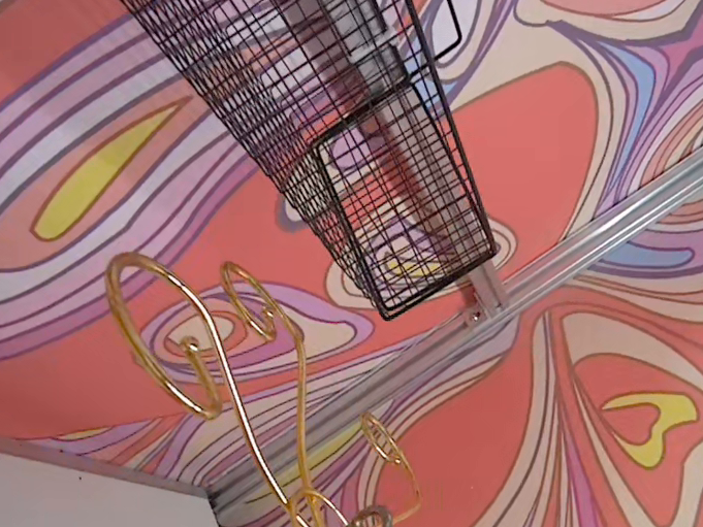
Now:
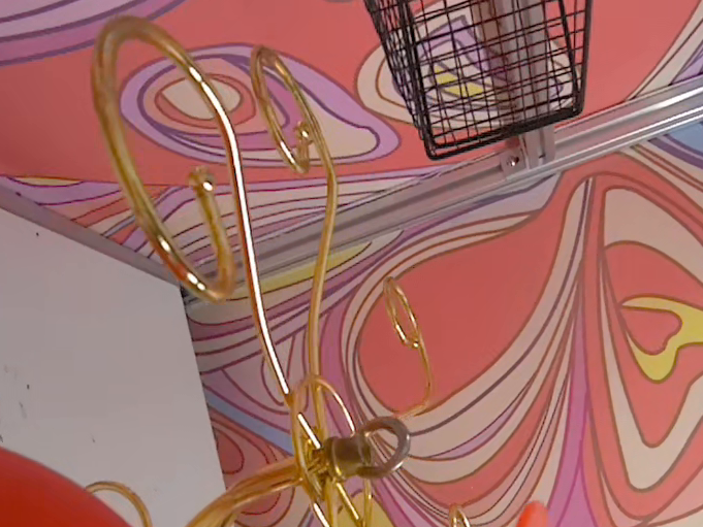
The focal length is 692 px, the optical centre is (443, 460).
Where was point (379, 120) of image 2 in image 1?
[351, 312]
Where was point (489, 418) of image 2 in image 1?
out of view
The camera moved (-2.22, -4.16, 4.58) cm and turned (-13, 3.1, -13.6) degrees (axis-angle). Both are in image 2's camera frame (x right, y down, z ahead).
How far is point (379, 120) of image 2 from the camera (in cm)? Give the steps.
Match in image 1: (351, 312)
Lens distortion: small, but non-square pixels can throw off triangulation
Estimated depth ≈ 69.0 cm
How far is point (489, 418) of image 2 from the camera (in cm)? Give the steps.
Match in image 1: out of view, so can't triangulate
Estimated depth ≈ 80.9 cm
